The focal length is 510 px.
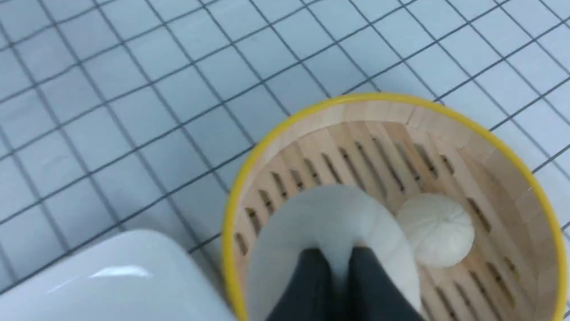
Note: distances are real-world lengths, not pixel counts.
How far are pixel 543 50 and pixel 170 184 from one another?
1.184 ft

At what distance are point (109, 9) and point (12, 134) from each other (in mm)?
142

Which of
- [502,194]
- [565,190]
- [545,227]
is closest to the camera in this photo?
[545,227]

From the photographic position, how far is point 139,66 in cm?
45.8

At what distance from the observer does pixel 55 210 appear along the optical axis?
405 mm

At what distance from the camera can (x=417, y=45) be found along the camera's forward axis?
1.546ft

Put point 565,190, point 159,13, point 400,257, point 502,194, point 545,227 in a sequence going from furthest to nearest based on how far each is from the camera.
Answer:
point 159,13 → point 565,190 → point 502,194 → point 545,227 → point 400,257

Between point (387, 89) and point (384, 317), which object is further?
point (387, 89)

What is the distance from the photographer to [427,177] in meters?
0.39

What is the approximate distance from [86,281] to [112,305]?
0.083 ft

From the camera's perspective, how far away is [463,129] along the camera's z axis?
0.37 m

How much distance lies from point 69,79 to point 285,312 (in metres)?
0.42

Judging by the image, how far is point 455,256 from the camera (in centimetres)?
32.5

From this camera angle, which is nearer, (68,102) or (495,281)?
(495,281)

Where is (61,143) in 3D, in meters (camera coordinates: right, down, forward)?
(-0.180, -0.014, 0.428)

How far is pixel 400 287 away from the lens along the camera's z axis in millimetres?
116

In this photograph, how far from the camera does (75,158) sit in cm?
42.2

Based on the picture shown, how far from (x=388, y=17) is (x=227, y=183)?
224mm

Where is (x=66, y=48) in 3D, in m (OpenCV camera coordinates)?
(-0.191, -0.099, 0.465)

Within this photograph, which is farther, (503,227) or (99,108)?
(99,108)

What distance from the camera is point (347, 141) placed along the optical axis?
0.40 metres

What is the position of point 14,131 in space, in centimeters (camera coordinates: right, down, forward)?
(-21.9, -2.4, 43.2)

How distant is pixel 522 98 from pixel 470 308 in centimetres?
20.5
